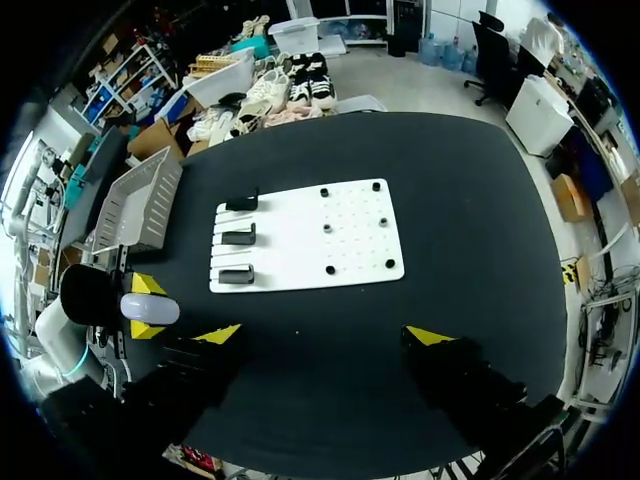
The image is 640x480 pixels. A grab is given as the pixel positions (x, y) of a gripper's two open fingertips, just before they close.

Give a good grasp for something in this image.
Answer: [[244, 252], [245, 228]]

